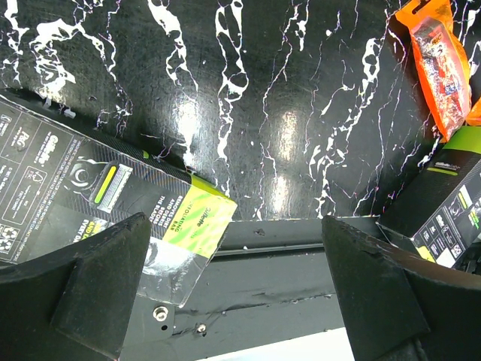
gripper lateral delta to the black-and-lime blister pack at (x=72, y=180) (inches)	left 4
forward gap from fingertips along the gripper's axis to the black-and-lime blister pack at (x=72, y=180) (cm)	4
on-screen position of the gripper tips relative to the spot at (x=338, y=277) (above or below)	above
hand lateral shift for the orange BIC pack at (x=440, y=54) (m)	right 0.22
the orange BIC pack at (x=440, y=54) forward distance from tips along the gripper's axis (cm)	23
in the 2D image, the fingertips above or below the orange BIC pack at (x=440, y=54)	below
